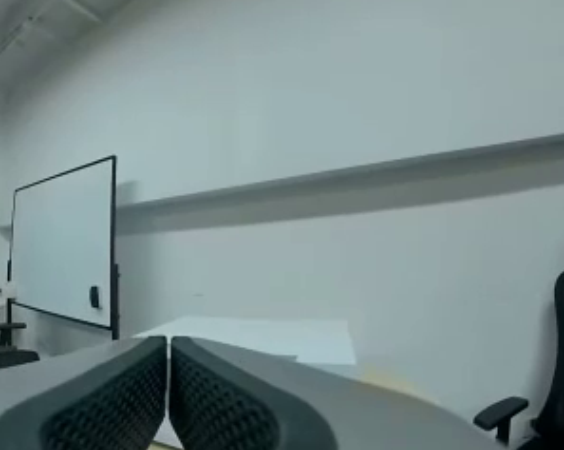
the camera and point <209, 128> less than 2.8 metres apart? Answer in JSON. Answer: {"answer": true}
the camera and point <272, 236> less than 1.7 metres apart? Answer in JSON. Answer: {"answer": true}
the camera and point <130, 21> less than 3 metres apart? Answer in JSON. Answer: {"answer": true}
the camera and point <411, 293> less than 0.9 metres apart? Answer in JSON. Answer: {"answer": false}
